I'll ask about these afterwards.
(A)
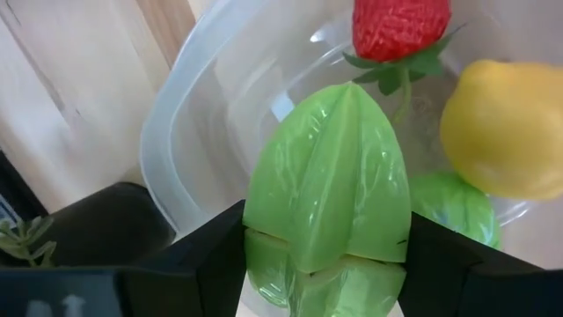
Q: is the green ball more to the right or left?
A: right
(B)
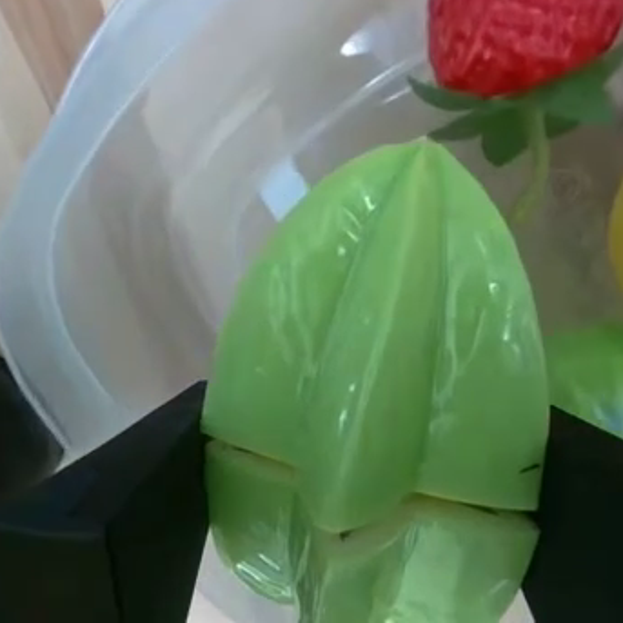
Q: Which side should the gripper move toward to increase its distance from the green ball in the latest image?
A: left
